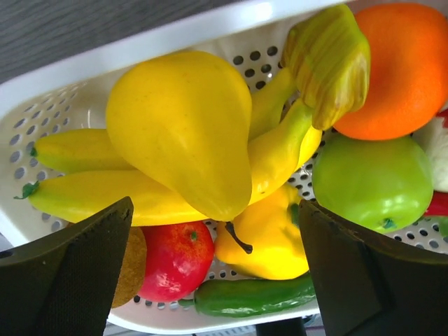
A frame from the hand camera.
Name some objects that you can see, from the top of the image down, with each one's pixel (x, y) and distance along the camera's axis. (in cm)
orange fruit: [408, 42]; 13.1 cm
white plastic basket: [71, 93]; 17.5 cm
yellow banana: [268, 103]; 16.6 cm
yellow banana: [311, 141]; 17.9 cm
yellow banana: [274, 155]; 16.0 cm
yellow bell pepper: [268, 225]; 20.7 cm
red apple: [180, 256]; 21.5 cm
brown kiwi: [131, 274]; 17.9 cm

